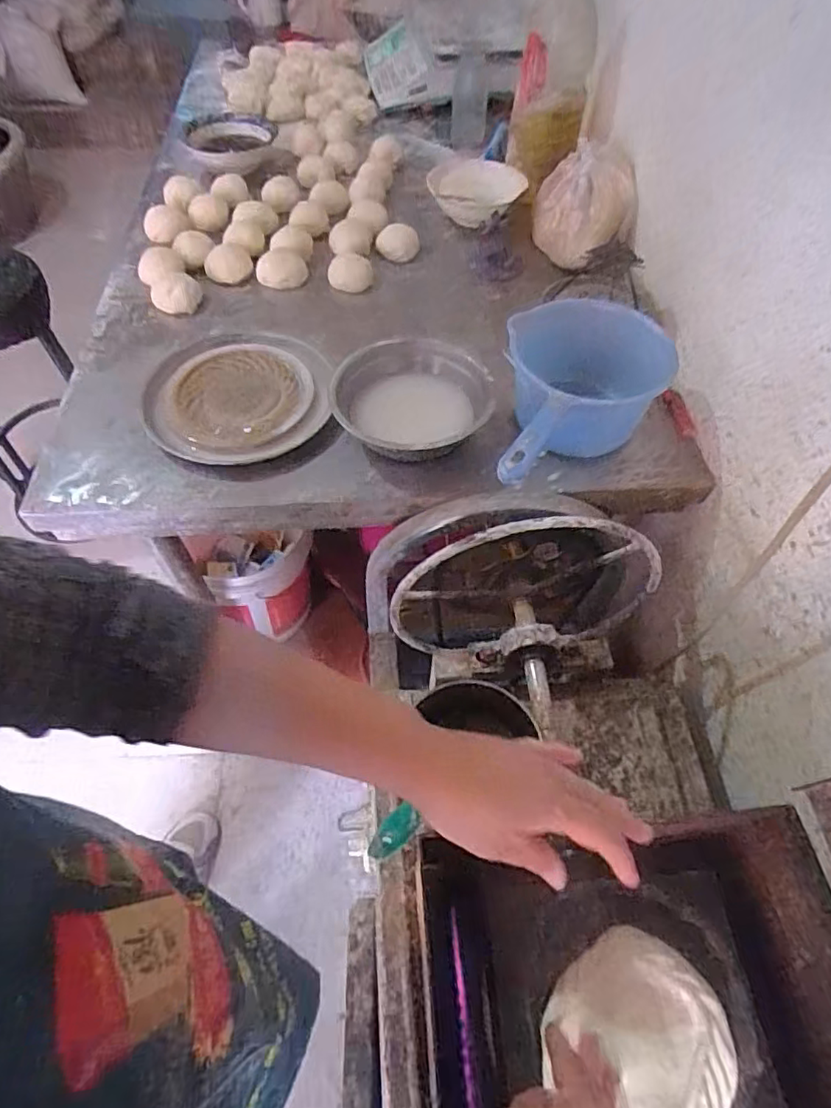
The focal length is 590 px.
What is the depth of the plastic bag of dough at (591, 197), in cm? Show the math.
Opposite edges: (580, 139), (579, 269)
True size ≈ 19.3 cm
Apparent size = sqrt((580 - 579)^2 + (269 - 139)^2) = 130 px
Depth = focal length * true size / apparent size = 590 * 19.3 / 130 = 87.6 cm
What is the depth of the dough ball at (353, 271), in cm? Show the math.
Opposite edges: (327, 274), (374, 274)
True size ≈ 7.2 cm
Apparent size = 374 - 327 = 47 px
Depth = focal length * true size / apparent size = 590 * 7.2 / 47 = 90.4 cm
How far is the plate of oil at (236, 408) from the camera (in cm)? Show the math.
Opposite edges: (141, 402), (331, 403)
True size ≈ 23.5 cm
Apparent size = sqrt((331 - 141)^2 + (403 - 402)^2) = 190 px
Depth = focal length * true size / apparent size = 590 * 23.5 / 190 = 73.0 cm
